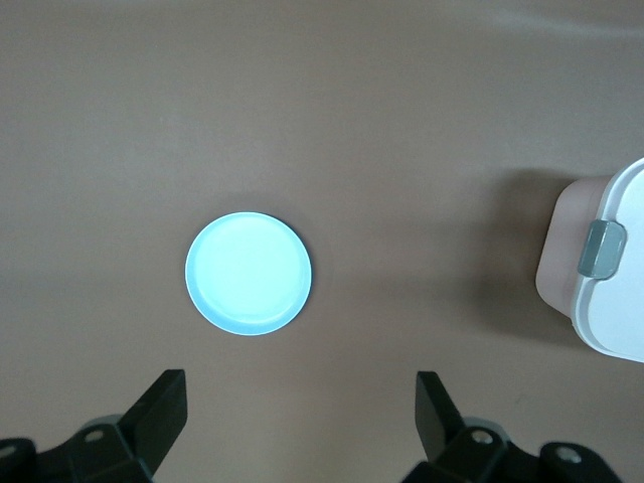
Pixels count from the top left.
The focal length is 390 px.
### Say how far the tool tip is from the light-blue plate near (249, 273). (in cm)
43.9 cm

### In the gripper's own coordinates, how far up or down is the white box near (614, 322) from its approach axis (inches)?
2.0 in down

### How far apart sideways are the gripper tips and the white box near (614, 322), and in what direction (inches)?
13.5 in to the right

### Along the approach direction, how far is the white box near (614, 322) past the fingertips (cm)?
27.7 cm

